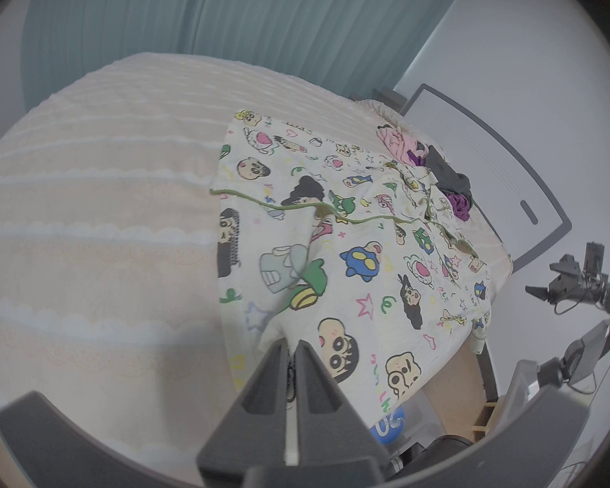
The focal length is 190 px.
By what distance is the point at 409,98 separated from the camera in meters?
1.24

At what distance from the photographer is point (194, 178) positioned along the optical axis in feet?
0.56

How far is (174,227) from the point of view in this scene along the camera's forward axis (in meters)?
0.13

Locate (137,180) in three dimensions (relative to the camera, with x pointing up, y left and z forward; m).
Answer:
(0.065, 0.167, 0.138)

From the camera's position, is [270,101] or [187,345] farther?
[270,101]

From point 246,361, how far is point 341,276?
10.3cm

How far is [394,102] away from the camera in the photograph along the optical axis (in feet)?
4.21

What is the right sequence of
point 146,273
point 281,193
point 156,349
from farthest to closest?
point 281,193, point 146,273, point 156,349

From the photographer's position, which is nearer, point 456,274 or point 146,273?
point 146,273

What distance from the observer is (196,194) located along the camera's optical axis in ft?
0.52

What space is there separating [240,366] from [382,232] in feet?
0.72

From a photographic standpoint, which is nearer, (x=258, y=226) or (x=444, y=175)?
(x=258, y=226)

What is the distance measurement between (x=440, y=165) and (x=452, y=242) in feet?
1.42

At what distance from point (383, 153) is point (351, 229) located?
1.489 ft

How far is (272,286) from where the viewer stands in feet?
0.45

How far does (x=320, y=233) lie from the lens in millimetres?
182

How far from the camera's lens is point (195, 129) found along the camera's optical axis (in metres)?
0.22

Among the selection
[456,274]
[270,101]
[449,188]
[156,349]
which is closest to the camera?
[156,349]

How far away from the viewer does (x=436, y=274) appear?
0.25m

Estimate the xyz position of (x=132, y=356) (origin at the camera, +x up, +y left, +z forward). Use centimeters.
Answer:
(-6.9, 10.2, 7.3)

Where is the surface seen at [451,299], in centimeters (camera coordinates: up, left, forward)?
(-8.4, -22.6, 23.7)

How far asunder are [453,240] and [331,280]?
1.143 ft

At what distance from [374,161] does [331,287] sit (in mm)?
368
